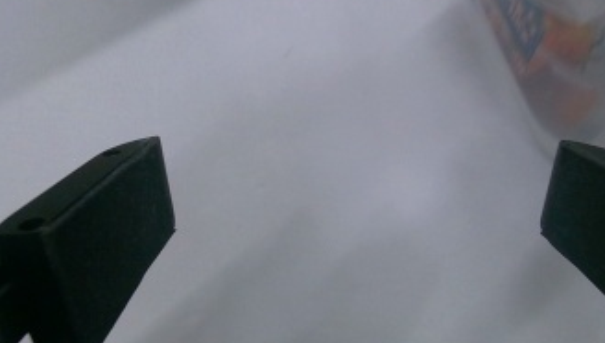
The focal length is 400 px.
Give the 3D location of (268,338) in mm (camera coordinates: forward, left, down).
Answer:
(117, 10, 48)

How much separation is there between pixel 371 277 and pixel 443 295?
0.86 inches

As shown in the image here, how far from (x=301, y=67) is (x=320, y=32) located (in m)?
0.021

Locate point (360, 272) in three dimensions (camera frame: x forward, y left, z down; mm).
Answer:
(123, -18, 31)

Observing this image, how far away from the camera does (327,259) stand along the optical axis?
0.126 meters

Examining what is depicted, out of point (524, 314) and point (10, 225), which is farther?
point (524, 314)

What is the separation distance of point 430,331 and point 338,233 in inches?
1.56

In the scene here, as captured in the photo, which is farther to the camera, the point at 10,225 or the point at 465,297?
the point at 465,297

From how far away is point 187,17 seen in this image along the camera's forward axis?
0.607 ft

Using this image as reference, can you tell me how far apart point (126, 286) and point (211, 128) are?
0.086m

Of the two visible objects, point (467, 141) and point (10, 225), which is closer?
point (10, 225)

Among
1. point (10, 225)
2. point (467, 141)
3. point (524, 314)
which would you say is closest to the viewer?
point (10, 225)

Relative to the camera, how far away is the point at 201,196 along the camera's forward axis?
5.58 inches

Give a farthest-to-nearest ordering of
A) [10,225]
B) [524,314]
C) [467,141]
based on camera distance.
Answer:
[467,141] > [524,314] > [10,225]

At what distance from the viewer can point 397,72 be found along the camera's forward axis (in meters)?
0.159

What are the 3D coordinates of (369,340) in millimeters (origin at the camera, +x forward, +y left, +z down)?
(114, -19, 48)

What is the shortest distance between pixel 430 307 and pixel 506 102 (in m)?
0.083

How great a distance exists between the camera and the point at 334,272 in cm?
12.4

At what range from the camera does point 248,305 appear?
12.2 centimetres

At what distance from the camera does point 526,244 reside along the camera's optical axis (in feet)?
0.399

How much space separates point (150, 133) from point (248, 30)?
2.45 inches

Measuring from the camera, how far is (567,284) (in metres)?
0.115

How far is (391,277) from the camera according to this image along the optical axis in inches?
4.78
